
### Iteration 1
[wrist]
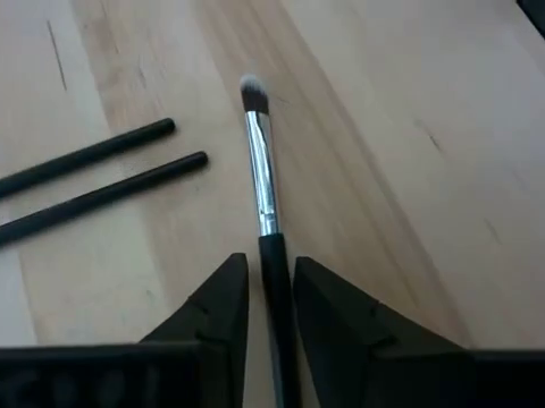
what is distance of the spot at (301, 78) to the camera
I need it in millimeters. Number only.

125

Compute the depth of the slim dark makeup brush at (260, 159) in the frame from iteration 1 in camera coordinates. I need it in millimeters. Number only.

118


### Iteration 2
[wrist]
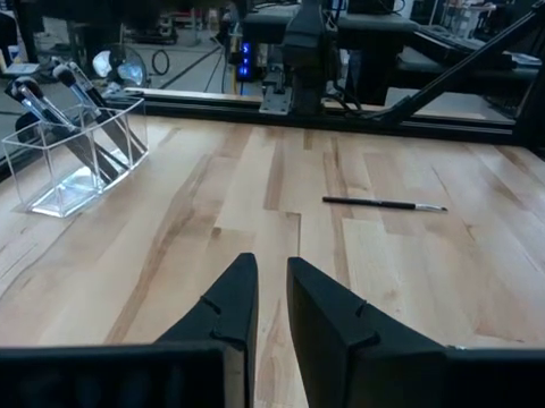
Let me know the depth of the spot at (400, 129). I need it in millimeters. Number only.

640

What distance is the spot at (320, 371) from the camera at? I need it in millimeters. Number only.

76

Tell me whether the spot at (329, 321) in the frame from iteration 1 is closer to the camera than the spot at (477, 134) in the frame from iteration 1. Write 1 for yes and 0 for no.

1

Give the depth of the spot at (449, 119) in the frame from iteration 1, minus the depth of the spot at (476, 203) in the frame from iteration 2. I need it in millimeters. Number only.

-341


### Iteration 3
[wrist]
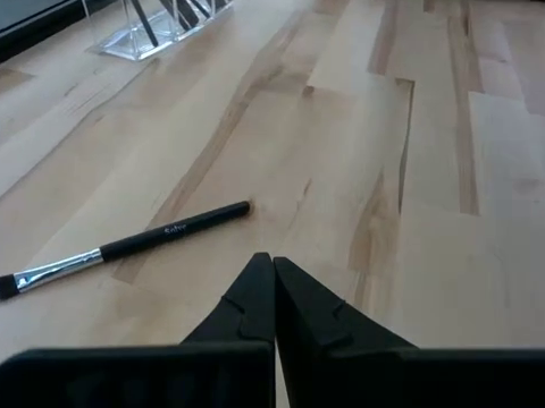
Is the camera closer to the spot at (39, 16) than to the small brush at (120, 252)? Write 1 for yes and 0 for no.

0

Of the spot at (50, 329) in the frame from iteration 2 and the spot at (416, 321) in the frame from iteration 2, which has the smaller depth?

spot at (50, 329) in the frame from iteration 2


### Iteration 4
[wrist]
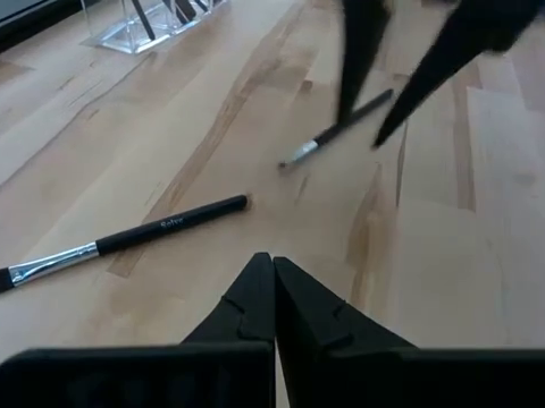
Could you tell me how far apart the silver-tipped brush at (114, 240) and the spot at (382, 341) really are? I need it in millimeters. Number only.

155

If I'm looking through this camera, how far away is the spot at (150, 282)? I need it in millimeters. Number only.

172

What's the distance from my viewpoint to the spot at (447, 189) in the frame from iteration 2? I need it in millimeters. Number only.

483

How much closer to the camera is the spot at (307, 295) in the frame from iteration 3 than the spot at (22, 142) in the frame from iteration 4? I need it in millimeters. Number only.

155

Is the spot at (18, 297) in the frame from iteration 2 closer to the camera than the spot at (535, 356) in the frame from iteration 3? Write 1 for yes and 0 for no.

0

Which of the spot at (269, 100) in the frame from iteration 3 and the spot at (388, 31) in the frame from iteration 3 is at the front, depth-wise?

spot at (269, 100) in the frame from iteration 3

